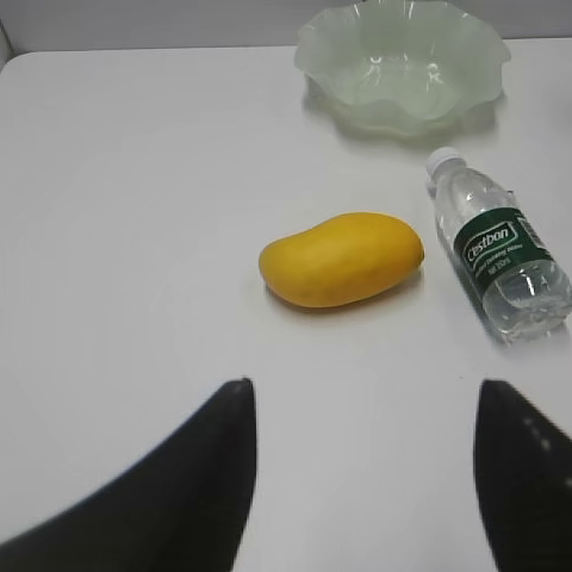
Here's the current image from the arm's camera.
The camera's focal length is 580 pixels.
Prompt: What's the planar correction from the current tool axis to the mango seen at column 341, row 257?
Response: left by 1.1 centimeters, then down by 6.3 centimeters

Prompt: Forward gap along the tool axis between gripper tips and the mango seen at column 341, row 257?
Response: 27.7 centimeters

